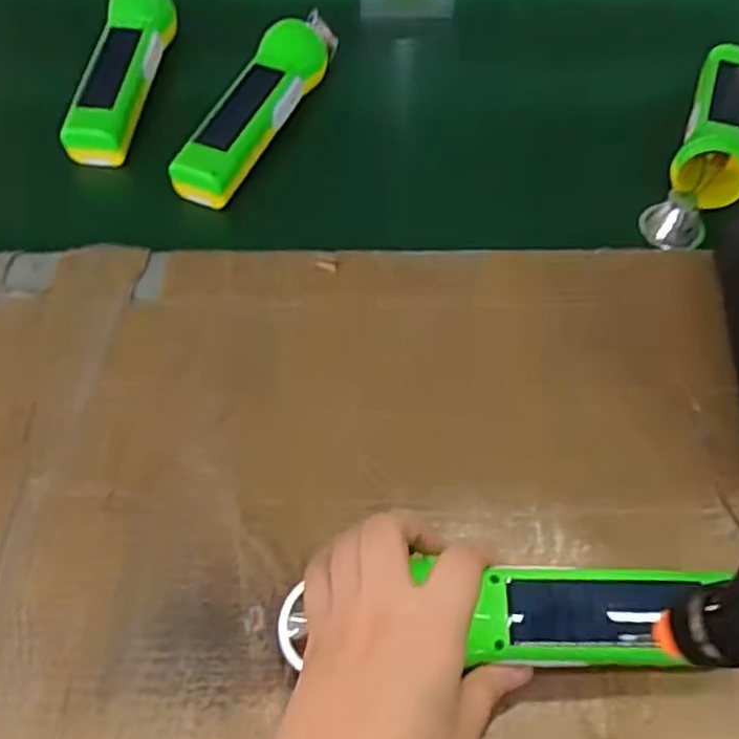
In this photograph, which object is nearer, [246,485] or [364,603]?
[364,603]

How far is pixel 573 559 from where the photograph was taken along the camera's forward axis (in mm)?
354

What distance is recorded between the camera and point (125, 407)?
1.344 ft

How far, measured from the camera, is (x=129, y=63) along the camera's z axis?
0.533m

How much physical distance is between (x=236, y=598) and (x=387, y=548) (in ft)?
0.316

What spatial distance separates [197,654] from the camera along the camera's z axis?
33.5 cm

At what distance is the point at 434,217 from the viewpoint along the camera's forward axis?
3.596 ft

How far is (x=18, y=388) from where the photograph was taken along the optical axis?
0.415 m

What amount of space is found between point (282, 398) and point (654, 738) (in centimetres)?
25.7

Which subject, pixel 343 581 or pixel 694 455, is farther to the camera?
pixel 694 455

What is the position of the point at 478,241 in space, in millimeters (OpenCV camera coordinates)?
(176, -207, 1126)

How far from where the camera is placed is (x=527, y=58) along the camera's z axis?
3.389 ft

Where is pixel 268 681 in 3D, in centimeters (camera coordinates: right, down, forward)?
(-4.8, 14.9, 32.9)

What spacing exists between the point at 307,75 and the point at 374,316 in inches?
8.84

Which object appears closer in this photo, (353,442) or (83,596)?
(83,596)

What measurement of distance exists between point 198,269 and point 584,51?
81.1 centimetres

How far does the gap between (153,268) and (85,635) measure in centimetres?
23.0

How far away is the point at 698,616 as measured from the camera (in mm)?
228

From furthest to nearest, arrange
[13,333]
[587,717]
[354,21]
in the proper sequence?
[354,21], [13,333], [587,717]

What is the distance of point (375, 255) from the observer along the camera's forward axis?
46.3 cm

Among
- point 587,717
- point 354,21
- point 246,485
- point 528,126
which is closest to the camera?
point 587,717

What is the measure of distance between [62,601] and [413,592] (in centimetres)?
18.4

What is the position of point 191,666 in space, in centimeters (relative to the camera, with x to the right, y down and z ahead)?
(-8.5, 14.2, 33.2)
